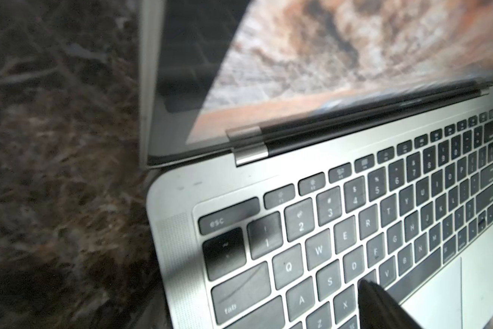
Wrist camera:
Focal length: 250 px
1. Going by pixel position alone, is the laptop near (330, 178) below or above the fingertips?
Above.
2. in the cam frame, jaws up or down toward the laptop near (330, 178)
Up.
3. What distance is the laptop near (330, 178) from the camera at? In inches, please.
Roughly 5.2 in.
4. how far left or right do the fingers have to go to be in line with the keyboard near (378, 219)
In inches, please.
2.8 in right.
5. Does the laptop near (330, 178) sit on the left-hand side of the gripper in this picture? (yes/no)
No.
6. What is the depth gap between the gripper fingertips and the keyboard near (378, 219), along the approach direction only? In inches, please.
Roughly 2.3 in.
